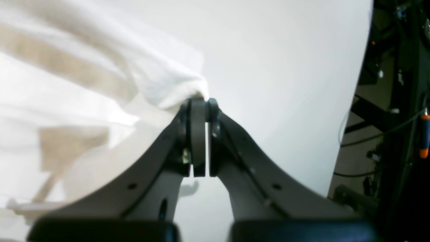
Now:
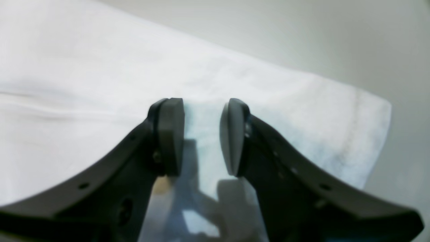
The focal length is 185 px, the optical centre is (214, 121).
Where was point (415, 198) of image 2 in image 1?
hidden
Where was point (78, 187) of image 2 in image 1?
on the gripper
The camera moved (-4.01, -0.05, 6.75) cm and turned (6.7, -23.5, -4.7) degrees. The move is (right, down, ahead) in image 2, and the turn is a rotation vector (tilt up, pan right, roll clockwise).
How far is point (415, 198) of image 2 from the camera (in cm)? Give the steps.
In image 1: hidden, so can't triangulate
Depth by eye ≈ 13.2 cm
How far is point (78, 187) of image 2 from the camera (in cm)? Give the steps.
In image 1: it moves with the camera, so can't triangulate
Depth by eye ≈ 5.4 cm
